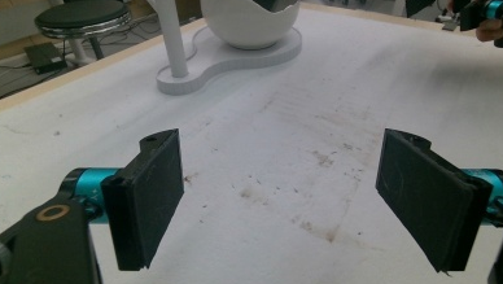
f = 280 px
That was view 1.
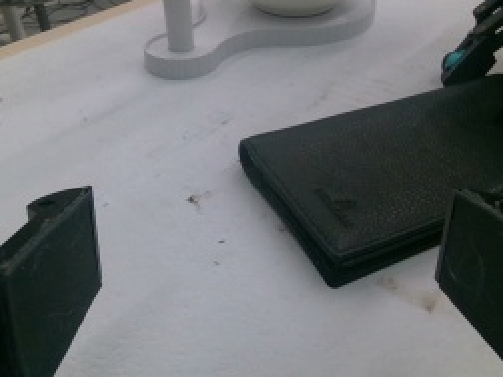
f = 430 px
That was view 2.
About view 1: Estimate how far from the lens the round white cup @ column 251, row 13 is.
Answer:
about 13.4 in
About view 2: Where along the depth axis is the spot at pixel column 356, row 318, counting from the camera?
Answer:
about 6.8 in
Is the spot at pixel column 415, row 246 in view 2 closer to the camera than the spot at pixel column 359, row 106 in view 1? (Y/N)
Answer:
Y
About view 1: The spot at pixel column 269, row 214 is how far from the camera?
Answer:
about 8.0 in
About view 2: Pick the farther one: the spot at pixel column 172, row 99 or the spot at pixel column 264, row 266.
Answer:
the spot at pixel column 172, row 99
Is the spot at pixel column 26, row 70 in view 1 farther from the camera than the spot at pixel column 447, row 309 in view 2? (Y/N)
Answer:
Y
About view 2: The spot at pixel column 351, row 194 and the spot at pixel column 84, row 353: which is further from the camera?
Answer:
the spot at pixel column 351, row 194
